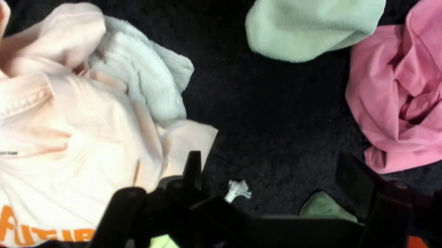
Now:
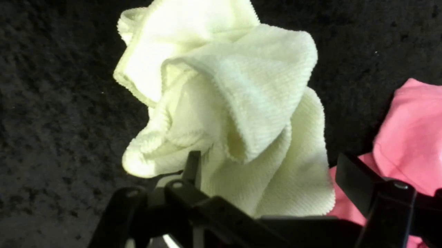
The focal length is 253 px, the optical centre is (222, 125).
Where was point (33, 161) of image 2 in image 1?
out of view
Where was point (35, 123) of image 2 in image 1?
out of view
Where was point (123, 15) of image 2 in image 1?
out of view
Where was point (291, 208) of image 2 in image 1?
[355, 11]
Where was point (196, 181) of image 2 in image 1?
on the gripper
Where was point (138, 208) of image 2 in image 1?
on the gripper
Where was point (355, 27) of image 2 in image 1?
out of view
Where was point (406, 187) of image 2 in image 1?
on the gripper
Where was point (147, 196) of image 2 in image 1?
on the gripper
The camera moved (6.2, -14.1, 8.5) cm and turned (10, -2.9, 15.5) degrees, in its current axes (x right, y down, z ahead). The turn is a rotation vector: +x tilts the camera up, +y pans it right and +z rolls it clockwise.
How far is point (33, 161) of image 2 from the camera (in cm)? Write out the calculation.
In image 1: out of view, so can't triangulate
Depth ≈ 21.2 cm
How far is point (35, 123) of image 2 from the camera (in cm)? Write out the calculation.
In image 1: out of view, so can't triangulate
Depth ≈ 20.9 cm
